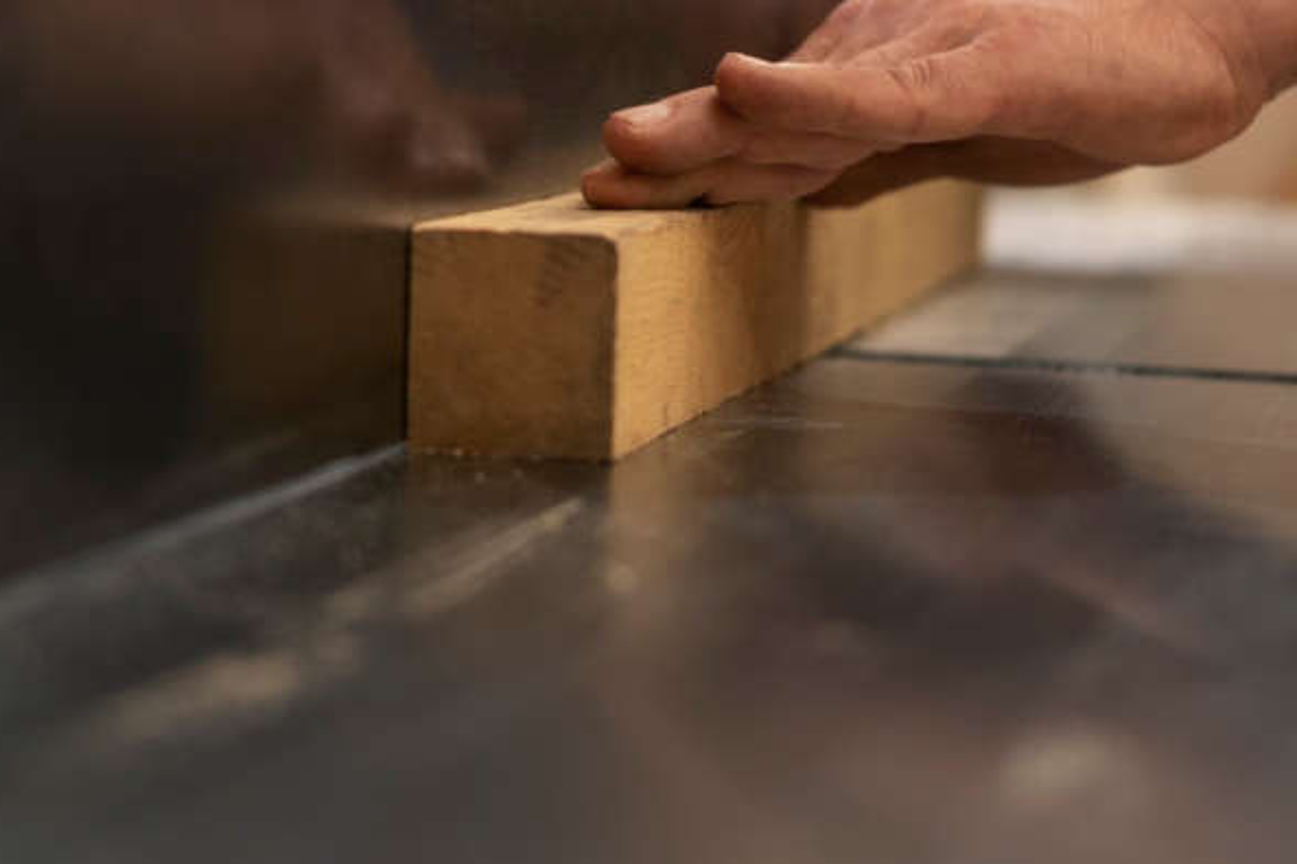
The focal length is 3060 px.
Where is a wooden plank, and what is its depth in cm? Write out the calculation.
Location: (652, 311)
Endpoints: (414, 362), (974, 237)
Size in pixels = sqrt((974 - 414)^2 + (362 - 237)^2) = 574 px
Actual size: about 13.9 cm
Distance from the camera = focal length * actual size / size in pixels = 3060 * 13.9 / 574 = 74.1 cm
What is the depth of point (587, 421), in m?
0.725
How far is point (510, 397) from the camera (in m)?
0.734
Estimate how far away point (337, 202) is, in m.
0.703
